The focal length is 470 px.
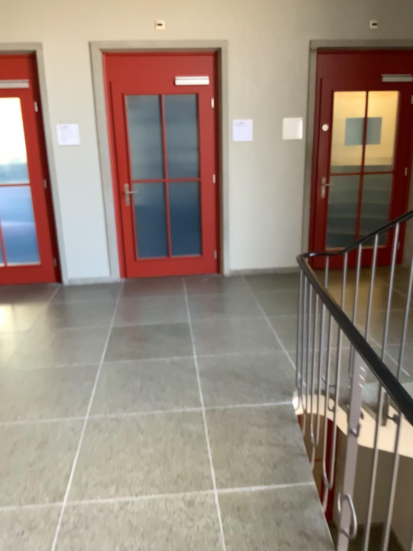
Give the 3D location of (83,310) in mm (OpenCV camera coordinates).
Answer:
(-1151, 383, 4406)

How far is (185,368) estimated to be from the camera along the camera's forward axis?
3.28 m

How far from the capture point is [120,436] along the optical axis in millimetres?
2545

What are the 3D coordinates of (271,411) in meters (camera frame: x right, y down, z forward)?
(0.39, 0.84, 2.76)

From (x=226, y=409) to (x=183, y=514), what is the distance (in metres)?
0.82

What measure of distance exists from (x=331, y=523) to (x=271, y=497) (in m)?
0.28

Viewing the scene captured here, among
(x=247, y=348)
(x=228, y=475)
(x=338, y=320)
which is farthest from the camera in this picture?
(x=247, y=348)

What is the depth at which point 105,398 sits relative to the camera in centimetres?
291

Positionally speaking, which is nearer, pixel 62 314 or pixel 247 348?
pixel 247 348

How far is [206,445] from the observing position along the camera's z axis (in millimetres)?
2461

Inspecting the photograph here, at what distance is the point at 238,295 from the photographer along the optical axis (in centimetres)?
472

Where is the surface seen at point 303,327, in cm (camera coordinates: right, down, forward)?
(49, 29, 236)

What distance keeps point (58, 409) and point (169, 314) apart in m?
1.63

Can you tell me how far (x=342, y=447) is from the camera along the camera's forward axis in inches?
69.1

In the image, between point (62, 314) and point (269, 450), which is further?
point (62, 314)

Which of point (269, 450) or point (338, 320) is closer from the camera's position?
point (338, 320)

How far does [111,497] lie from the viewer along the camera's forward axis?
2.13 m

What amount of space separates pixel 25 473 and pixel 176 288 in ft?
9.37

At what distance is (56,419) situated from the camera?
2703 mm

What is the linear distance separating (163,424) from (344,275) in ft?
5.20

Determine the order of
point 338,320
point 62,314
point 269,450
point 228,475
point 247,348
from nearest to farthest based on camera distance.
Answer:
1. point 338,320
2. point 228,475
3. point 269,450
4. point 247,348
5. point 62,314

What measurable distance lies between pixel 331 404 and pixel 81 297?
3302mm

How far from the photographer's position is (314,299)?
2.32 m
